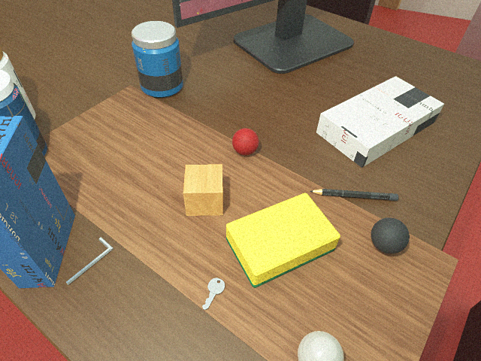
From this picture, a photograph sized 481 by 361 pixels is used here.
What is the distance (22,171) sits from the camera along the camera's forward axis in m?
0.346

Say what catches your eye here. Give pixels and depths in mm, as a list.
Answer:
- cube (203, 189): 443 mm
- sponge (280, 238): 417 mm

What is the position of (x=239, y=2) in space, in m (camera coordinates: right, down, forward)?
(-0.002, -0.309, 0.635)

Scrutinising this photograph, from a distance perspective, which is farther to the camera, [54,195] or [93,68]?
[93,68]

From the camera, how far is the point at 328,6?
223.3cm

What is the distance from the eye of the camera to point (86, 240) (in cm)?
44.7

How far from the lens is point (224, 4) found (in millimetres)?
620

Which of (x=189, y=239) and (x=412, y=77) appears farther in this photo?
(x=412, y=77)

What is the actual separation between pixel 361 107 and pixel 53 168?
47.0 cm

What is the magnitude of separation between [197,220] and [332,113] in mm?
266

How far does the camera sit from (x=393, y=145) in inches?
22.20

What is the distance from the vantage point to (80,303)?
39.5 cm

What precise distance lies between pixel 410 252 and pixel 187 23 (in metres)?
0.481

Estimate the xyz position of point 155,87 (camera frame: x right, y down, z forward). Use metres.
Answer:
(-0.144, -0.157, 0.619)

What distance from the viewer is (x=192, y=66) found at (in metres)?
0.713

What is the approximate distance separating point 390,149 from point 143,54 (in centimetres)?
41.3

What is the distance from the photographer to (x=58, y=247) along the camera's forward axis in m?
0.419

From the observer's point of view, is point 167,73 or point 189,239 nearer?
point 189,239
